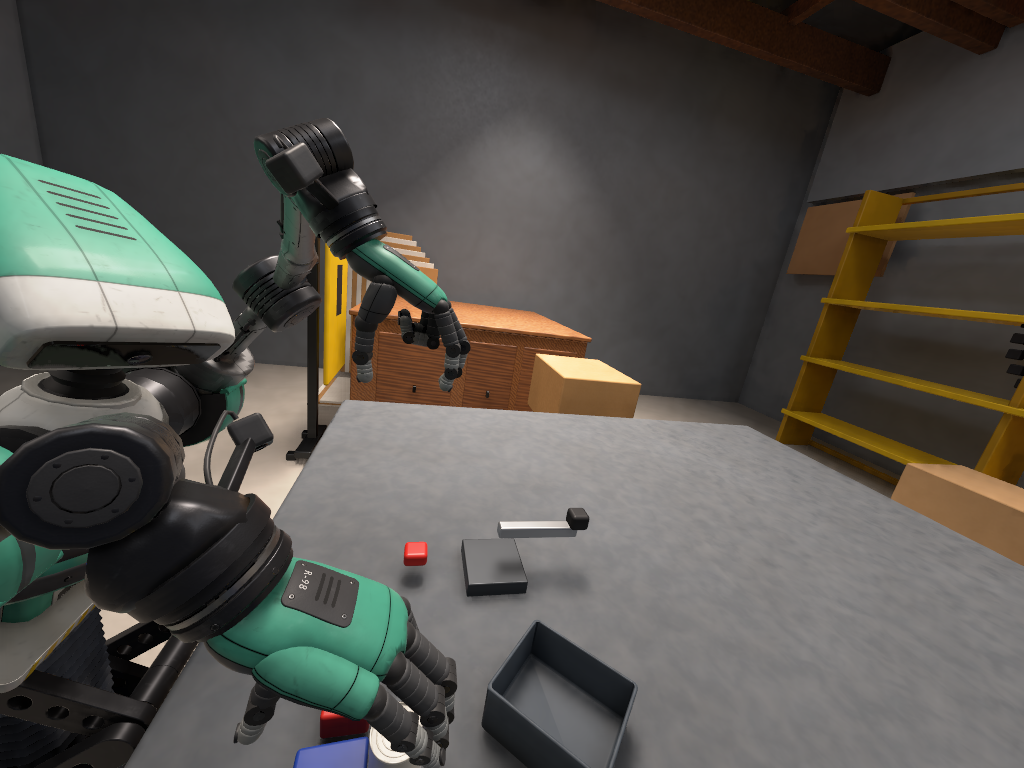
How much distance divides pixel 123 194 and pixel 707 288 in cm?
653.7

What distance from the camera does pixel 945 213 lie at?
145.22 inches

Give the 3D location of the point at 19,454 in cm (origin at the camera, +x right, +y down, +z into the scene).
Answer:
(-17.7, 2.5, 13.8)

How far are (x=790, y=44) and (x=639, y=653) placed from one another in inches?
222.05

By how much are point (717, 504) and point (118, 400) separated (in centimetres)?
142.0

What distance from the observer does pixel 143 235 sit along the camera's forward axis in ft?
1.615

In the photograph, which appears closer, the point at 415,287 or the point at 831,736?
the point at 415,287

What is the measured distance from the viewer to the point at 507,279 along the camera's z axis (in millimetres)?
4596

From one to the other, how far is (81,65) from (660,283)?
609.2 cm

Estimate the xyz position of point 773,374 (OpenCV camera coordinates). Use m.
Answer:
(3.644, -0.132, 5.330)

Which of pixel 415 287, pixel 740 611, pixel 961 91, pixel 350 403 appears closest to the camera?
pixel 415 287

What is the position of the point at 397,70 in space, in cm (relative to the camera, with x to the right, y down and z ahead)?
(-112.9, -309.1, 377.2)

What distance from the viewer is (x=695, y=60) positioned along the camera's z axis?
4.315 meters

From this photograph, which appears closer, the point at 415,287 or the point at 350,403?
the point at 415,287

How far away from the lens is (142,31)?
3316 millimetres

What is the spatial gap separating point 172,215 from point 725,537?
517.1 cm

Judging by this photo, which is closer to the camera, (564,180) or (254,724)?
(254,724)

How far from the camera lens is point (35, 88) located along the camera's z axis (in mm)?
3282

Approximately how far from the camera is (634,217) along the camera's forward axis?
469.7 cm

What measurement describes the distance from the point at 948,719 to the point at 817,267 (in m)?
5.295

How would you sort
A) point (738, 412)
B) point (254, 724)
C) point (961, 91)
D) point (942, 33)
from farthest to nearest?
1. point (738, 412)
2. point (961, 91)
3. point (942, 33)
4. point (254, 724)

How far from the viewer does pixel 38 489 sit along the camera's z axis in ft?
0.456

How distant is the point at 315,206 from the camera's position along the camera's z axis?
1.116ft
